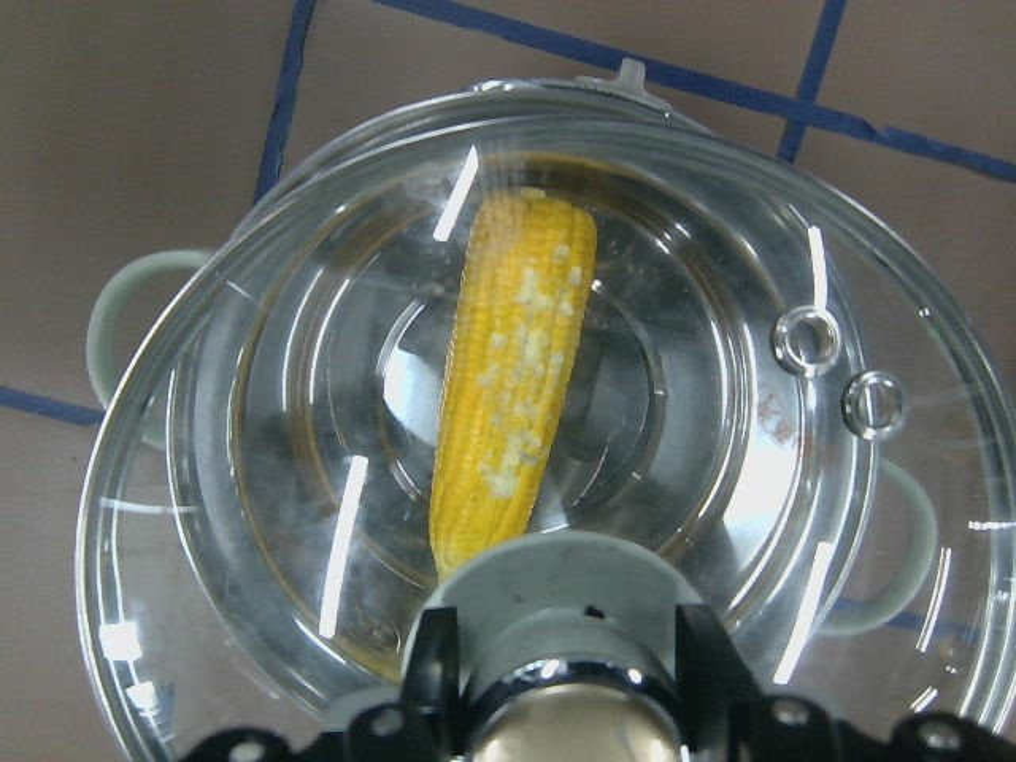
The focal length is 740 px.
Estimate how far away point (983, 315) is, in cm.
37.4
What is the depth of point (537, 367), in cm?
28.1
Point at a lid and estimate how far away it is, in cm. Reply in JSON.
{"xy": [762, 478], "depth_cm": 27.9}
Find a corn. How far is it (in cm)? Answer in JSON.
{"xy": [508, 383], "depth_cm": 28.1}
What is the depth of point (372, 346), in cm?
26.9
